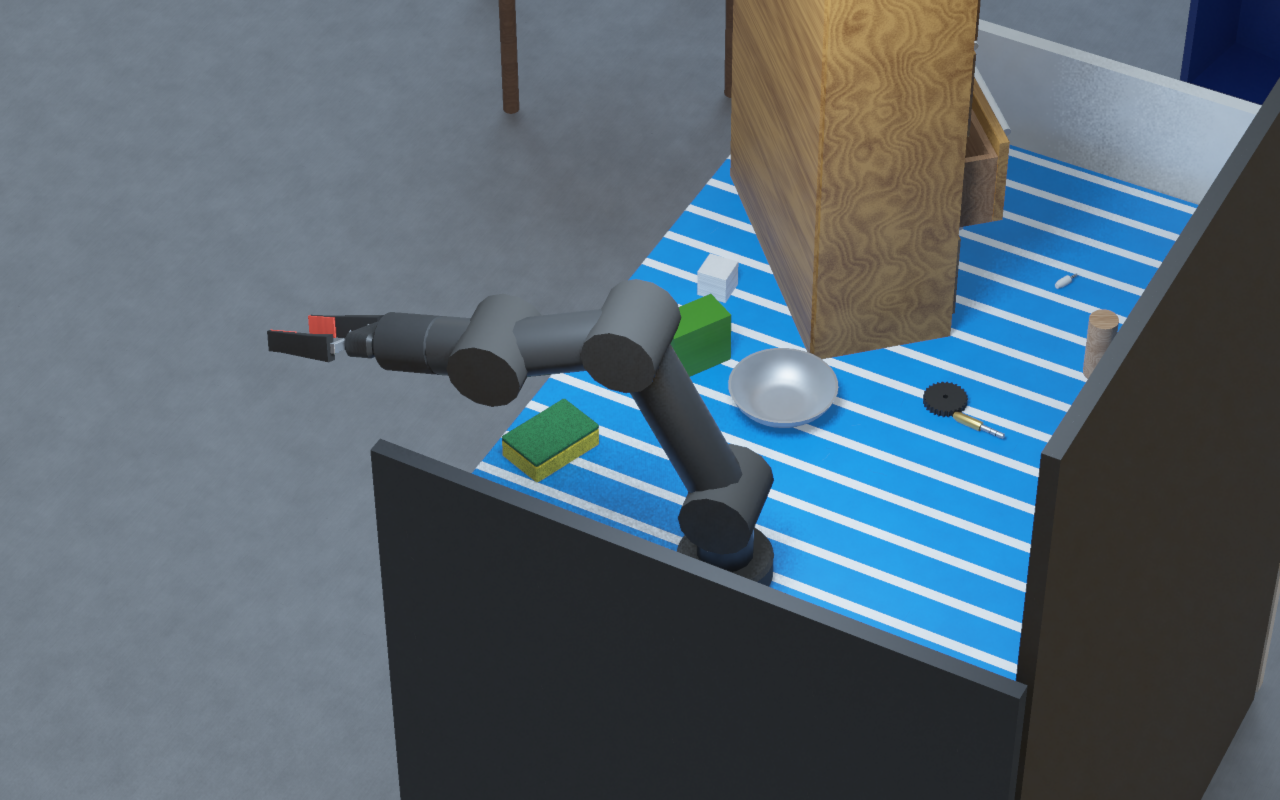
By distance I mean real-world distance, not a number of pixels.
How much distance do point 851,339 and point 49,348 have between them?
1.740 metres

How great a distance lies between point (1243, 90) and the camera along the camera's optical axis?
5.557 m

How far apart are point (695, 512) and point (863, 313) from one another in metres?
0.450

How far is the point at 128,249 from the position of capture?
5292 mm

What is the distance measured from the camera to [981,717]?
3.260m

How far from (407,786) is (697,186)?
1.790 metres

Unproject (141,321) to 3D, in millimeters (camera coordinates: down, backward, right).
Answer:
(-125, -5165, -791)

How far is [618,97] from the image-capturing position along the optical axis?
18.291ft

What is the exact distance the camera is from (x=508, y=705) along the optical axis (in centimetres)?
364.5

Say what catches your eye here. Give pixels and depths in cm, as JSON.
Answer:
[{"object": "cube", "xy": [717, 277], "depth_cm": 390.1}, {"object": "sponge", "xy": [550, 440], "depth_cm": 370.7}]

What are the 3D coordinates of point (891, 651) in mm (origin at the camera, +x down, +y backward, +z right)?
(252, -3264, 252)

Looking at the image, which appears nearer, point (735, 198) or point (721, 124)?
point (735, 198)

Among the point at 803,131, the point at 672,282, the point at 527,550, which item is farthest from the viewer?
the point at 672,282

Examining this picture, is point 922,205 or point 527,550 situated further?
point 922,205

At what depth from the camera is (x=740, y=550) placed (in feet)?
11.594

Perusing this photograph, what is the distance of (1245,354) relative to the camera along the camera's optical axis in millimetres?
3683

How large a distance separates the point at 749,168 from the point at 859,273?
281 mm

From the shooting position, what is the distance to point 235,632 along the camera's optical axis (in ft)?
15.355
